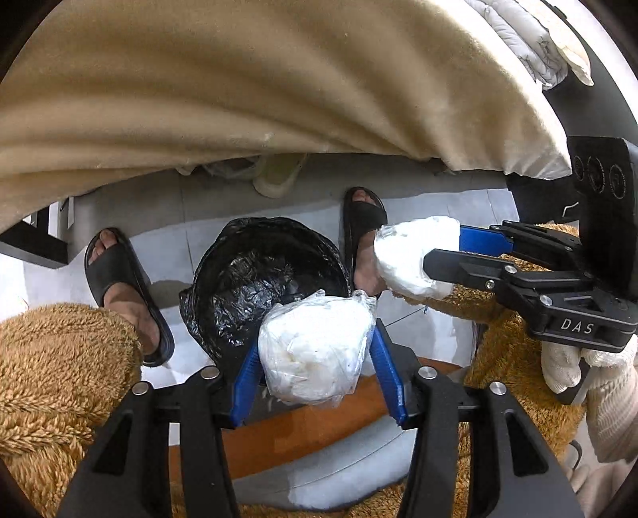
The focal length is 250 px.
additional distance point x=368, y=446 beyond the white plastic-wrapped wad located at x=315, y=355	0.113m.
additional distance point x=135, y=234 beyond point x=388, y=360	0.304m.
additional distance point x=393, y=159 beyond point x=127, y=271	0.339m.
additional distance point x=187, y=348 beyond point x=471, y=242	0.270m.
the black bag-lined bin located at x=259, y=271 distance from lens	0.468m.
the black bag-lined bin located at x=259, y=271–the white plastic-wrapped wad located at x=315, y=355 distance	0.407m.
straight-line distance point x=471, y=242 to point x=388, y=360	0.110m.
